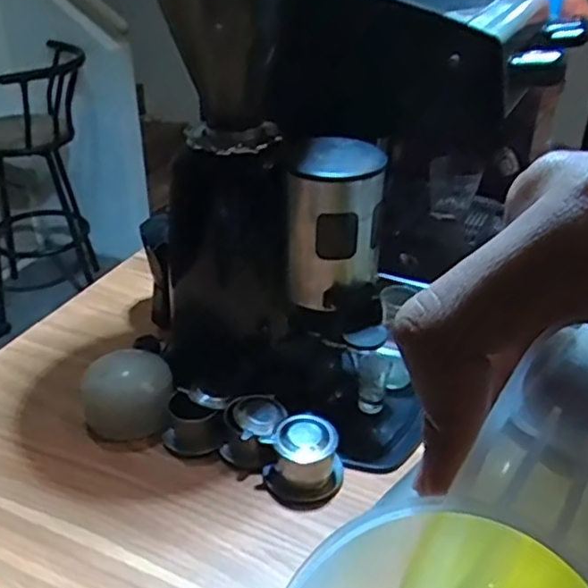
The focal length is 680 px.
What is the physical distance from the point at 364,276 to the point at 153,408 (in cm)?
30.3

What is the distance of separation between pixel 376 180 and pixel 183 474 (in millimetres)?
403

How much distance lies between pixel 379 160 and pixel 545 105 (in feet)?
2.39

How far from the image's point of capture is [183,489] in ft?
2.55

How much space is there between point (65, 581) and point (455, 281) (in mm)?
661

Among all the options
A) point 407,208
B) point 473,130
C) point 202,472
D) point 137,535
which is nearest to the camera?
point 137,535

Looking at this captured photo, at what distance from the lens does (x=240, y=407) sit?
0.83 meters

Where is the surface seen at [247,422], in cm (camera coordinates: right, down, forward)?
(-5.4, 15.0, 79.4)

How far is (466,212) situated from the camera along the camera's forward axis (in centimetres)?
108.9

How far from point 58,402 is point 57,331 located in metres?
0.18

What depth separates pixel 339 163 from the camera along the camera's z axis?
0.72m

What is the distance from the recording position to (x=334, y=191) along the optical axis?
2.390 feet

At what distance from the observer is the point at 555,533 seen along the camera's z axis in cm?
14.8

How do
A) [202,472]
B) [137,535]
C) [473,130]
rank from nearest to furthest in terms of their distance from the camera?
[137,535] < [202,472] < [473,130]

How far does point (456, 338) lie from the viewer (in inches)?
5.53

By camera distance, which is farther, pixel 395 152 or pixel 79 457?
pixel 395 152

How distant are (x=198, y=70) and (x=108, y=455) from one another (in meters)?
0.46

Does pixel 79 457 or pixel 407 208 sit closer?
pixel 79 457

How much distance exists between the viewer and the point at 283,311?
92.1 centimetres

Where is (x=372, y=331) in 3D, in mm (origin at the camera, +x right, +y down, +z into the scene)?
(91, 43, 786)

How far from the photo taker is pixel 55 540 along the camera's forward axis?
71.6 cm

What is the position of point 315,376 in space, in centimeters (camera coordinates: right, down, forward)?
(3.0, 11.3, 92.9)

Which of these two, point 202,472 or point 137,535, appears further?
point 202,472
